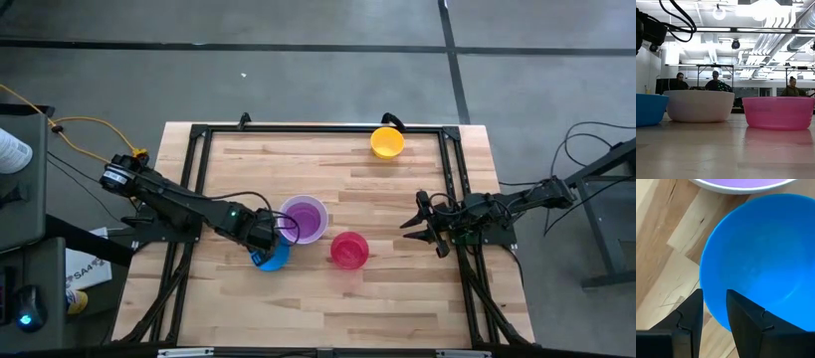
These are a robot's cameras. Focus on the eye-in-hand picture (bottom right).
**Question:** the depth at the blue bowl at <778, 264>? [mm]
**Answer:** 175

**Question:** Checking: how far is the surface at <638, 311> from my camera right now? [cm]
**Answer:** 17.8

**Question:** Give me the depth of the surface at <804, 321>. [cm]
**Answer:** 15.3

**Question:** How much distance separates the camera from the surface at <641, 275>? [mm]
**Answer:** 171

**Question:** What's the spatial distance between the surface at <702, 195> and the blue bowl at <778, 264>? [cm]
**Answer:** 10.4

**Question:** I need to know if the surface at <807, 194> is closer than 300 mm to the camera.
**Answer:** Yes

